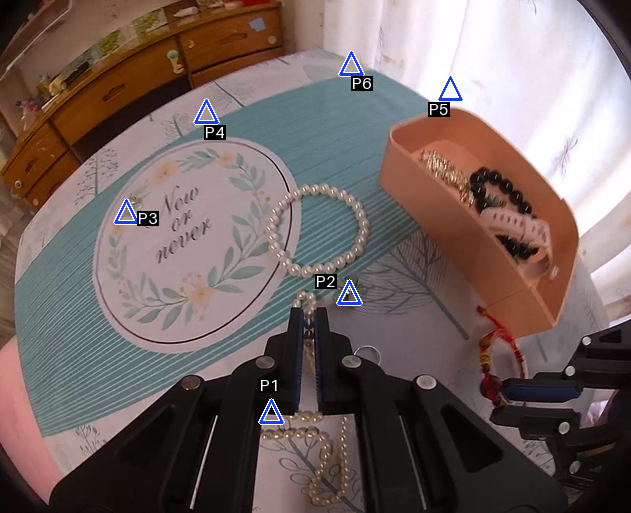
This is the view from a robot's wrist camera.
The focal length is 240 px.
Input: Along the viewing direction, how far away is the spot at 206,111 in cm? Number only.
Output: 24.9
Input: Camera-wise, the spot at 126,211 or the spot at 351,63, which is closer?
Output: spot at 126,211
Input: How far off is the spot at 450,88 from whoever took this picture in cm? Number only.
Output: 28.1
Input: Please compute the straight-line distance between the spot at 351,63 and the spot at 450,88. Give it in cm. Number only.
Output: 16.8
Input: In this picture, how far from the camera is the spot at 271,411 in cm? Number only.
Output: 6.1
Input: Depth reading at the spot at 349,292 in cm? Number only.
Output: 14.9
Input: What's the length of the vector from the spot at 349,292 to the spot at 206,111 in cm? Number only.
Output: 27.1
